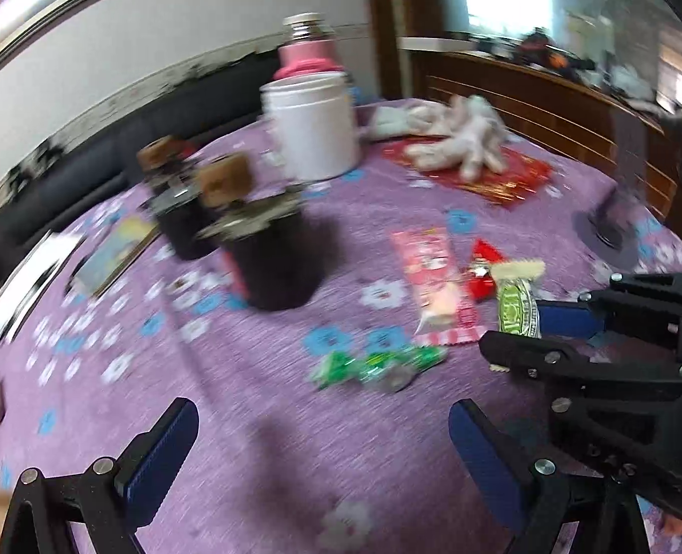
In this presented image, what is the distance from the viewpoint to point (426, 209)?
0.216 meters

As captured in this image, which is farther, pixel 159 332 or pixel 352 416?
pixel 159 332

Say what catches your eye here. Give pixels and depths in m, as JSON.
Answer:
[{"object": "green candy", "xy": [373, 366], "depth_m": 0.137}]

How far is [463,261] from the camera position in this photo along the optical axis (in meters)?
0.199

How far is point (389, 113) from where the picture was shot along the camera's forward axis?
337 millimetres

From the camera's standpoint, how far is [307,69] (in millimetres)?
310

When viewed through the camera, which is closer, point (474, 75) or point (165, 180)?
point (165, 180)

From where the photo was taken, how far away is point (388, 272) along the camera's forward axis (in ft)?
0.655

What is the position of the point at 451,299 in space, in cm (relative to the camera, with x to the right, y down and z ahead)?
(6.0, 1.1, 16.0)

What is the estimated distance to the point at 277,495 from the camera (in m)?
0.111

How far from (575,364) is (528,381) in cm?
5.2

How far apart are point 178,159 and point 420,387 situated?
30.9 centimetres

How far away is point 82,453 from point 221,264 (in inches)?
7.03

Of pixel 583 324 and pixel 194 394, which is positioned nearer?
pixel 583 324

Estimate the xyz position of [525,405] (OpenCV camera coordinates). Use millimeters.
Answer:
(96, 62, 127)

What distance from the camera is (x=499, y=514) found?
0.187 ft

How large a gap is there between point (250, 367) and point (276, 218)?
82 mm

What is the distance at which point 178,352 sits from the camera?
0.171 m
